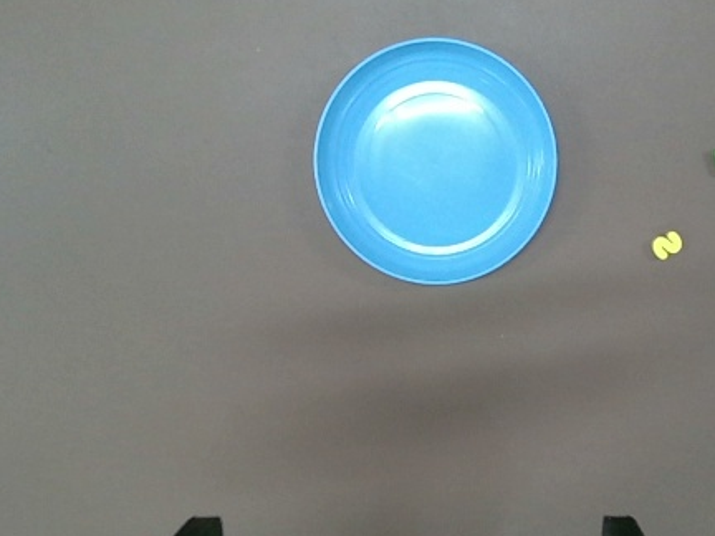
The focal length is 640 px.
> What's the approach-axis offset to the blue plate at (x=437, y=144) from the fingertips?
Moving straight along its axis, the tool tip reaches the level of the blue plate at (x=437, y=144) after 38.5 centimetres.
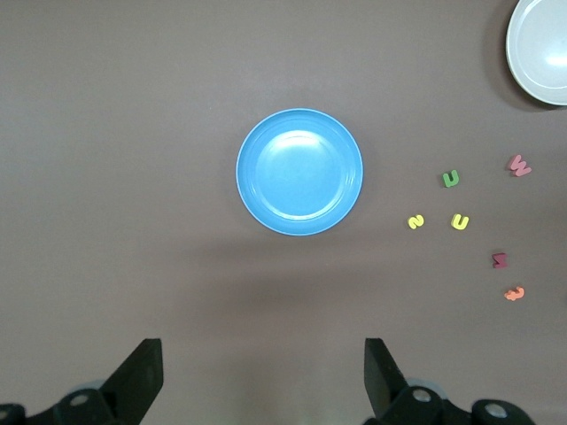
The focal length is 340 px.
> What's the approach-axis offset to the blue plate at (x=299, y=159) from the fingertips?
Moving straight along its axis, the tool tip reaches the level of the blue plate at (x=299, y=159) after 39.7 centimetres.
